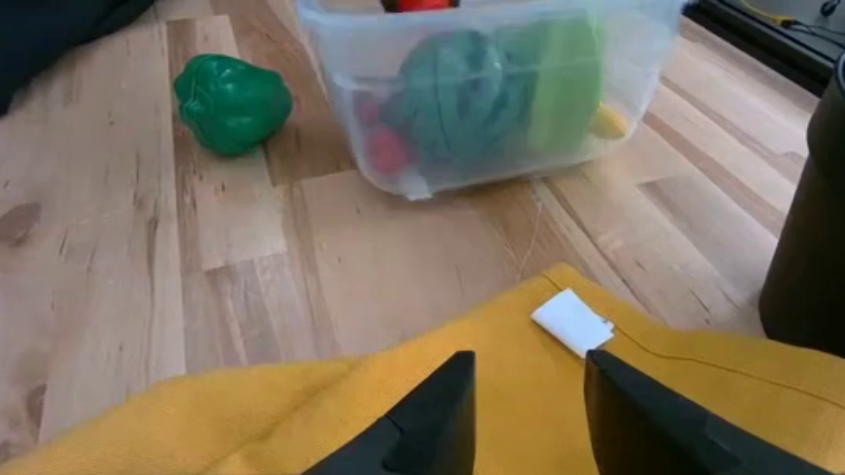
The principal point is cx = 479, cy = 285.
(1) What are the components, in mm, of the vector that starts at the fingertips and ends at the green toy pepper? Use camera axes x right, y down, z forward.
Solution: [-132, -107, 137]
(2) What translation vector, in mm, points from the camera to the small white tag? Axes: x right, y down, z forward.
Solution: [32, 13, 188]
